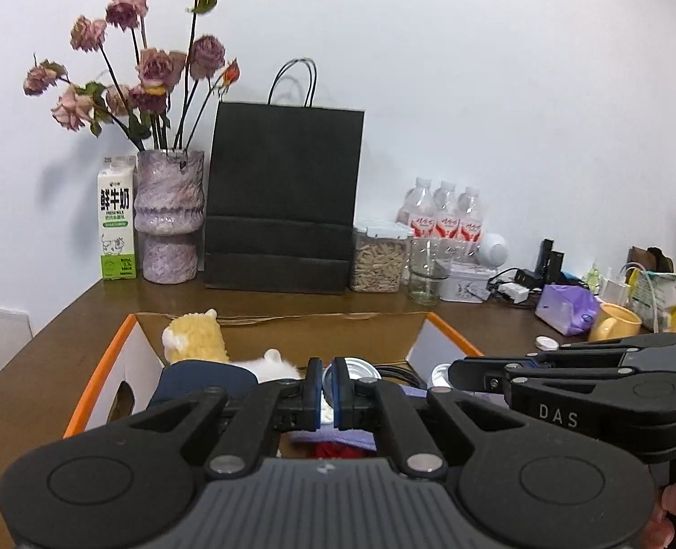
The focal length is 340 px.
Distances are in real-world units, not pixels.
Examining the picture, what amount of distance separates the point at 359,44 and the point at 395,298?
1.727 feet

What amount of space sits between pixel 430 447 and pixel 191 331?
25.4 cm

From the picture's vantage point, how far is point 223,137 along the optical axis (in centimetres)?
51.0

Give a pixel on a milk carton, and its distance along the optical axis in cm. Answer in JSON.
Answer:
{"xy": [116, 220], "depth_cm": 52.1}

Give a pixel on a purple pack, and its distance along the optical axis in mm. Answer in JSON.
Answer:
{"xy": [565, 308], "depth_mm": 530}

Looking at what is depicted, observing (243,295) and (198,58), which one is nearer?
(198,58)

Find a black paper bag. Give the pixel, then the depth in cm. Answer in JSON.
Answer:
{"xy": [285, 197], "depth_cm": 55.5}

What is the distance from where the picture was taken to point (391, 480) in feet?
0.175

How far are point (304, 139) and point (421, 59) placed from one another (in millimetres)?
345

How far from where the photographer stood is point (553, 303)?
0.560 m

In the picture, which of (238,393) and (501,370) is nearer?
(501,370)

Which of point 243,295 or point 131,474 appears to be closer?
point 131,474

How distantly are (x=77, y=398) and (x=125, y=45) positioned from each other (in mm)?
690

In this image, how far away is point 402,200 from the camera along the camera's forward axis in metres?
0.703

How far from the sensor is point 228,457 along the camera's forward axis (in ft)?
0.193

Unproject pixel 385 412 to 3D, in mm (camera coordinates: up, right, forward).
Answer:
(-37, 13, 84)

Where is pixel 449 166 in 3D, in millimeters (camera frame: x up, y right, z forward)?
(241, 247, 694)

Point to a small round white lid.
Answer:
(362, 369)

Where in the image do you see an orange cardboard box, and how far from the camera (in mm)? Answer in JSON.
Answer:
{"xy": [100, 378], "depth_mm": 193}

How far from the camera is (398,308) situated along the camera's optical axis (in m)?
0.582

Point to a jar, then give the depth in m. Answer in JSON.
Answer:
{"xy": [377, 258], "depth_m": 0.617}

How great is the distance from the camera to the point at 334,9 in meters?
0.544

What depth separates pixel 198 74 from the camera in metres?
0.415
